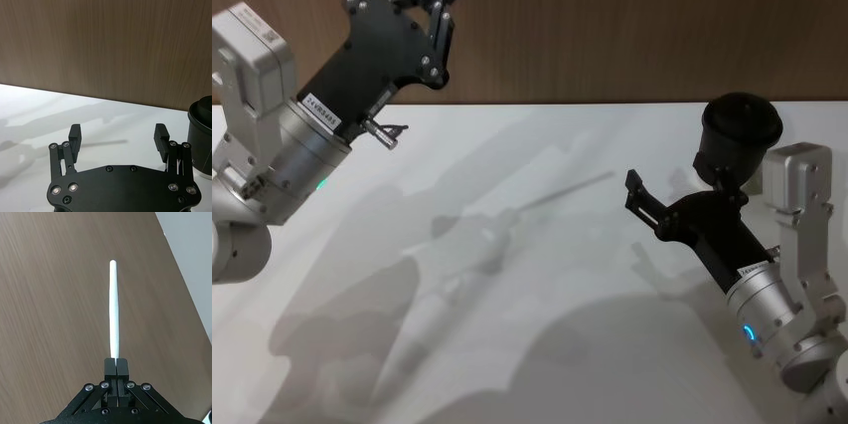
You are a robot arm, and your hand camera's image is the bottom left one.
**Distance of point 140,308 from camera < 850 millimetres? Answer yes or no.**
Yes

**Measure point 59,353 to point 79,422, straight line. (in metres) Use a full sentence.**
Measured in 3D, the distance from point 59,353 to point 79,422 is 0.308 metres.

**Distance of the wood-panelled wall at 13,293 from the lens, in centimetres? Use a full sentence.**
The z-distance from the camera to the wood-panelled wall at 13,293 is 38.9 centimetres.

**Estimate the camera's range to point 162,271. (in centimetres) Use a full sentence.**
In this image, the depth of point 162,271 is roughly 70.2 centimetres.

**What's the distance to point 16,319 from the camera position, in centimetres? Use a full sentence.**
The camera is separated from point 16,319 by 38.1 centimetres.

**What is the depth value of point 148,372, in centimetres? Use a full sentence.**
Point 148,372 is at a depth of 54.8 centimetres.

